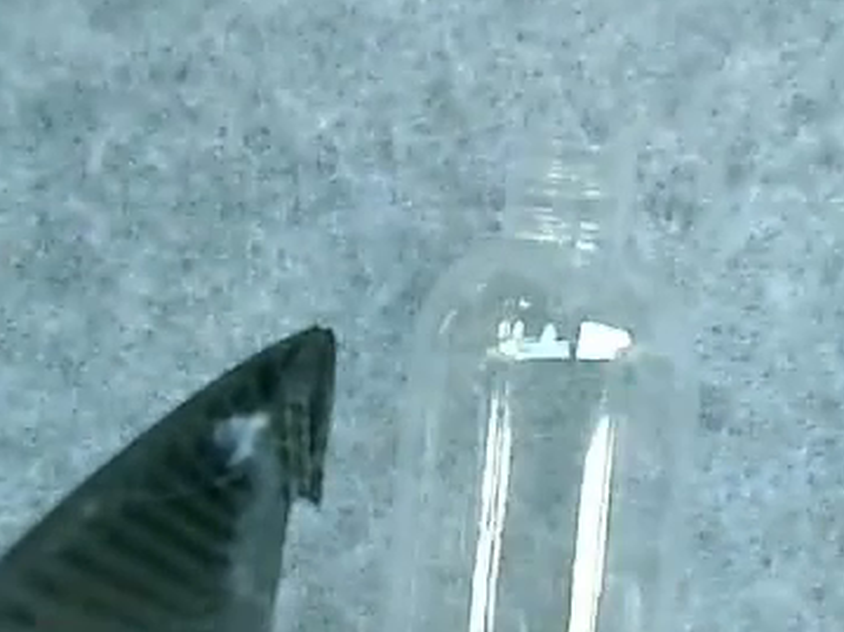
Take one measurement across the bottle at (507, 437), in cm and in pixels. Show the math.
True size ≈ 4.8 cm
Opposite edges: (403, 428), (686, 454)
Apparent size = √((686 - 403)² + (454 - 428)²) = 284 px
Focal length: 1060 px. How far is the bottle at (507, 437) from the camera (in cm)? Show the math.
Depth = focal length × true size / apparent size = 1060 × 4.8 / 284 = 17.9 cm
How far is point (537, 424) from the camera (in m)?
0.175
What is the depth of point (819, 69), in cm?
17.5
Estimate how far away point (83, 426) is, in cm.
16.8
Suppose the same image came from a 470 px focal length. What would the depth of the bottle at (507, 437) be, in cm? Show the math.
Depth = focal length × true size / apparent size = 470 × 4.8 / 284 = 7.9 cm
